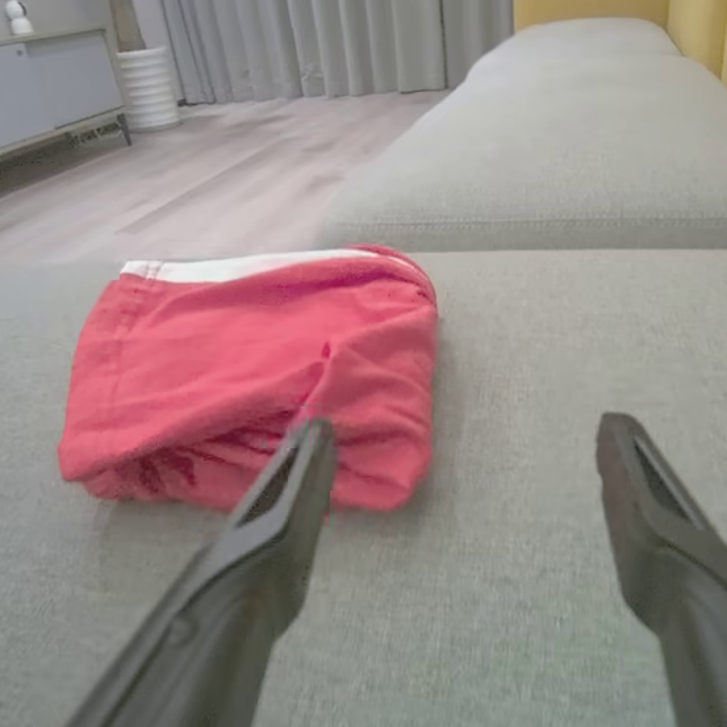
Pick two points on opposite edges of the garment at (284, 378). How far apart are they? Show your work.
True size ≈ 14.6 cm
Edges: (71, 378), (430, 378)
Apparent size = 430 - 71 = 359 px
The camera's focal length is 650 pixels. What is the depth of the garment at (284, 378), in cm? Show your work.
Distance = focal length * true size / apparent size = 650 * 14.6 / 359 = 26.4 cm
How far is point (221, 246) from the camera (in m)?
1.71
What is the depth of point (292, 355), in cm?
26.3
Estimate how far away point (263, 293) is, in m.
0.31
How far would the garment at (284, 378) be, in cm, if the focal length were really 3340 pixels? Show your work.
Distance = focal length * true size / apparent size = 3340 * 14.6 / 359 = 135.8 cm
